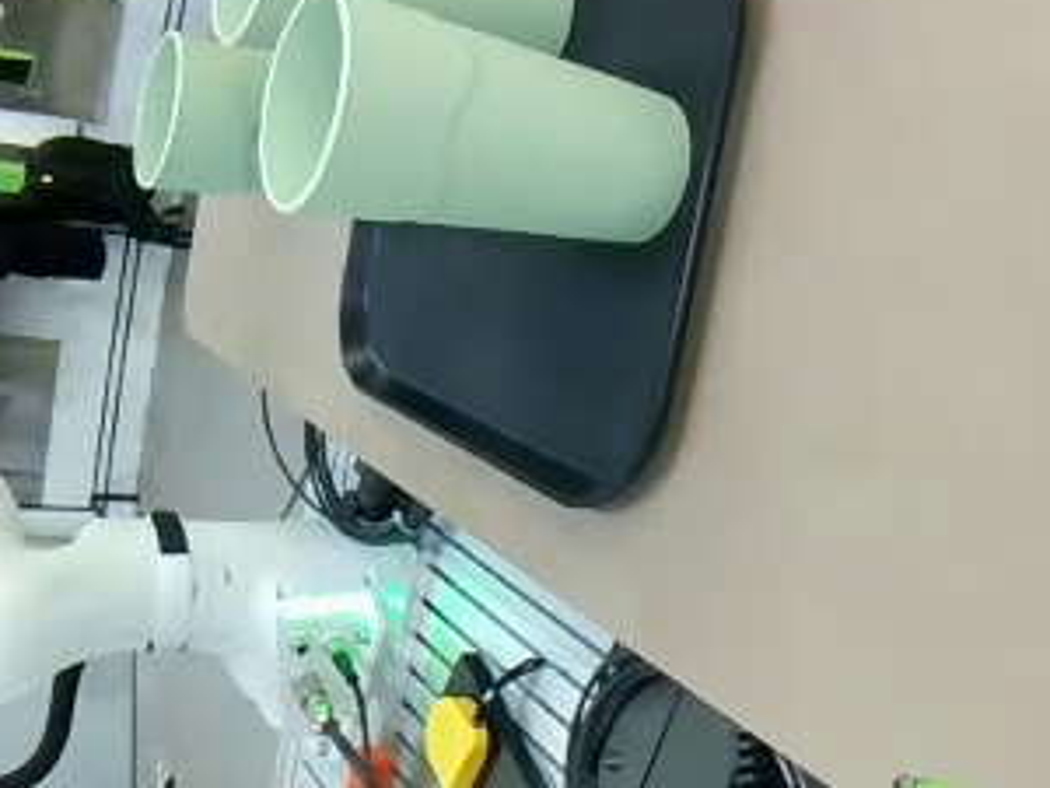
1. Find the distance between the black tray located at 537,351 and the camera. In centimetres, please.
roughly 60.5 cm
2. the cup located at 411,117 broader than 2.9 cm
yes
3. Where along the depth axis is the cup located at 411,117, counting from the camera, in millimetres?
roughly 435 mm
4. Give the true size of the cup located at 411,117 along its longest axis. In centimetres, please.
roughly 17.2 cm
